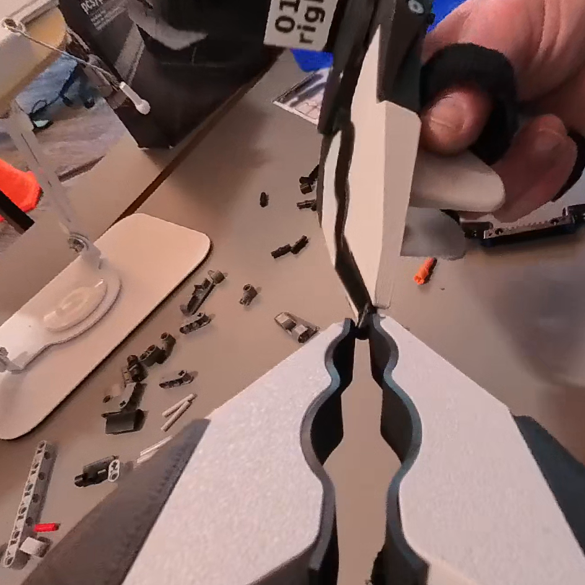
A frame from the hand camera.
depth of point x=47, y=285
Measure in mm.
Roughly 534 millimetres from the viewpoint.

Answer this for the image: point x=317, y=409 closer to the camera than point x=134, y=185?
yes

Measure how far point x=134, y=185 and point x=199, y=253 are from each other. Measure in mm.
About 215 millimetres, straight-line.

